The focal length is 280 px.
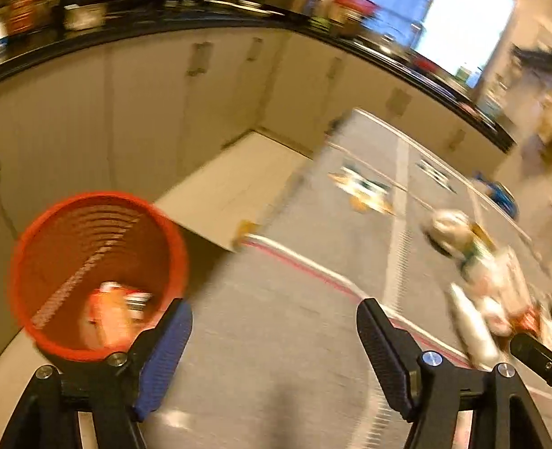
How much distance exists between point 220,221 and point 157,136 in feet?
1.551

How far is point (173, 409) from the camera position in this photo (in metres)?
0.133

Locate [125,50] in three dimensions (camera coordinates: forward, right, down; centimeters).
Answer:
(55.0, -40.2, -46.6)

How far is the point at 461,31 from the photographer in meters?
1.301

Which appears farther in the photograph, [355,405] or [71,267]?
[71,267]

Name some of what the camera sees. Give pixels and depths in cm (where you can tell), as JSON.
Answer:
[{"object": "grey tablecloth", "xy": [300, 335], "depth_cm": 19.5}, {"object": "black counter", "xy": [141, 28], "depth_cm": 54.4}, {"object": "orange carton", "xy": [111, 321], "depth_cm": 31.2}, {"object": "red mesh trash basket", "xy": [96, 271]}]

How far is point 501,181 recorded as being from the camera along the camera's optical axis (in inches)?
44.24

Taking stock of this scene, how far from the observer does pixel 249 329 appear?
0.613ft

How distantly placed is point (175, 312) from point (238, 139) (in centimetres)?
166.9

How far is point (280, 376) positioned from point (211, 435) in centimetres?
6.3

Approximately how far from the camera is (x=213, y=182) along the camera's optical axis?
4.510ft

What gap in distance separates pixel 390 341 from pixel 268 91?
1.743m

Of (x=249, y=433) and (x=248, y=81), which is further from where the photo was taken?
(x=248, y=81)

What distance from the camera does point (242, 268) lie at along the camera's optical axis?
21.9 centimetres

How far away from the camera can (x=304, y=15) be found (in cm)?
127.5

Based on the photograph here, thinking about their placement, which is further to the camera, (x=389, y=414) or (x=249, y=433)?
(x=389, y=414)

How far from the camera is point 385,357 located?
7.8 centimetres

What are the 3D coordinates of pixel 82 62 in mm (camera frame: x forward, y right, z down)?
(451, -458, -387)
